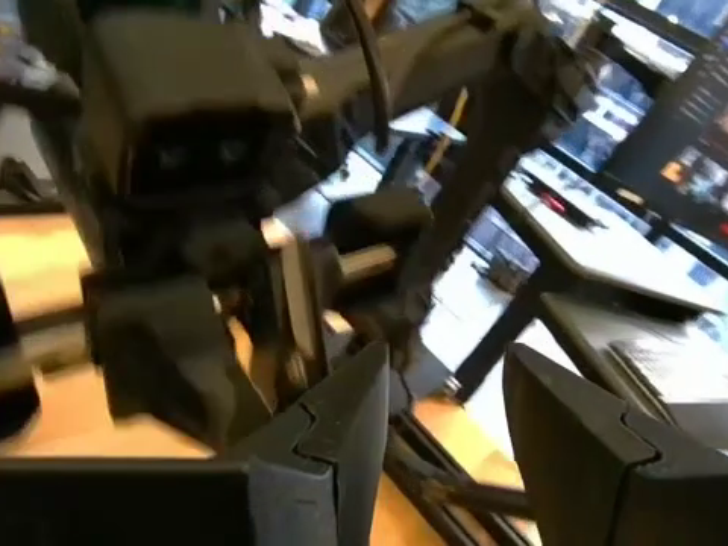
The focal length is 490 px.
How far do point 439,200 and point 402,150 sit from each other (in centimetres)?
188.2

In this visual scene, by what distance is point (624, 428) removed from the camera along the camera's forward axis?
0.06 meters

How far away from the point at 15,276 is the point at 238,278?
1.481ft

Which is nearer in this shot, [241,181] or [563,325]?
[241,181]

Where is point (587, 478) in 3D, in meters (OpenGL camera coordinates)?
(0.031, -0.028, -0.065)

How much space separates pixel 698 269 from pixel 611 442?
3379 millimetres

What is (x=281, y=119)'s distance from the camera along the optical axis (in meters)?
0.15

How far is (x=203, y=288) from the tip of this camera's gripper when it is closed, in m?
0.08

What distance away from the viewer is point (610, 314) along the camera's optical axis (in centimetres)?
97.5

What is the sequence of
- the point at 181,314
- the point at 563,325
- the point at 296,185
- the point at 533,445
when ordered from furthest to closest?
the point at 563,325 > the point at 296,185 > the point at 181,314 > the point at 533,445

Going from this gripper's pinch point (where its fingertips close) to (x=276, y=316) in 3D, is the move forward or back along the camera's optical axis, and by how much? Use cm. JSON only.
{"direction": "forward", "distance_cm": 4.7}

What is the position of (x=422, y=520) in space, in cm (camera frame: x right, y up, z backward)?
(5.9, -24.9, -48.5)

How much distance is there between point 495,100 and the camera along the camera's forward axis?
384 millimetres

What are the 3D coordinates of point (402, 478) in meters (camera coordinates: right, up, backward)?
(0.040, -0.212, -0.502)

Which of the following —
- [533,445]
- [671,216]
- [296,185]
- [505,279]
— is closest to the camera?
[533,445]

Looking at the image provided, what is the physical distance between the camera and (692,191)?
0.98m

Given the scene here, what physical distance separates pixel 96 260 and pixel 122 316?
0.05 meters

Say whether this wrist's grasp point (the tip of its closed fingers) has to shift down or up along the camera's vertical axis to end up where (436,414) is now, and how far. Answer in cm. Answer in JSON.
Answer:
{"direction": "down", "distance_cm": 16.0}

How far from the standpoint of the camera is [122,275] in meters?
0.15

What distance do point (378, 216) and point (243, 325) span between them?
0.215 feet

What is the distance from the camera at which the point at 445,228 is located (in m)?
0.44

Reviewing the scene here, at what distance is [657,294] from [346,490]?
46.26 inches

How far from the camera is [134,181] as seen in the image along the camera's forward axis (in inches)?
5.63

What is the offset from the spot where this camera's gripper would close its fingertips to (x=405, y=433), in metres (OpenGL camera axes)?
(0.030, -0.160, -0.441)

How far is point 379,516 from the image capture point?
46.9cm

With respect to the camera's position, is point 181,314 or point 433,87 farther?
point 433,87

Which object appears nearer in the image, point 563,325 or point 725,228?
point 563,325
